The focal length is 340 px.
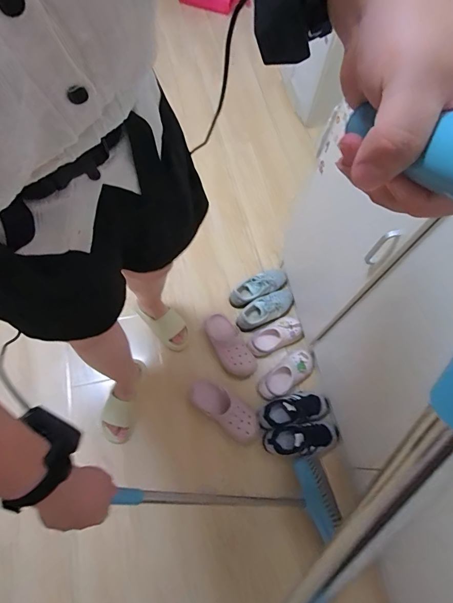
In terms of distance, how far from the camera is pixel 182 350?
3.869 feet

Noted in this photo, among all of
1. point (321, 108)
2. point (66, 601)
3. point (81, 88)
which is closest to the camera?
point (81, 88)

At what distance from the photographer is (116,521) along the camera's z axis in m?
0.970

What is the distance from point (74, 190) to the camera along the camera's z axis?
316 mm

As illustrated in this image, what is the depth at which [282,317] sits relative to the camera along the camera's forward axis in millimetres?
1211

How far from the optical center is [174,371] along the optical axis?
1164mm

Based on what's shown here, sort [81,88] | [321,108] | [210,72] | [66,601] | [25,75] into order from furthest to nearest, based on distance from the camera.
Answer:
[210,72]
[321,108]
[66,601]
[81,88]
[25,75]

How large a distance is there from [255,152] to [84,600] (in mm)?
1725

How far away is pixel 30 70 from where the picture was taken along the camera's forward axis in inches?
6.75

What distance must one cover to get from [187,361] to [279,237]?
64.2 centimetres

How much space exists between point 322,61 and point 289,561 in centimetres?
190.2

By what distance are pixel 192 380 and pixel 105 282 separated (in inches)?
26.79

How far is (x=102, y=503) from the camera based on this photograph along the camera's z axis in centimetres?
42.2

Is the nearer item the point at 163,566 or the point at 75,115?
the point at 75,115

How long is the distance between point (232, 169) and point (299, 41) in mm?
1416

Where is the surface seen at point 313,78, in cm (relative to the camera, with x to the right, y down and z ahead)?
(40.6, -103.9, 158.8)

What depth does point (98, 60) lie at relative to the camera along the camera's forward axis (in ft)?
0.639

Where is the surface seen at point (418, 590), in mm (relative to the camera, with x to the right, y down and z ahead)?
(509, 769, 908)

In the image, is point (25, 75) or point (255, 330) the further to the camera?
point (255, 330)

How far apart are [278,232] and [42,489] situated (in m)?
1.255

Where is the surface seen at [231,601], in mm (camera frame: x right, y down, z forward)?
(14, 804, 915)

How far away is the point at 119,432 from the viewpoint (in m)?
1.021

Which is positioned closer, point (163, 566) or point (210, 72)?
point (163, 566)
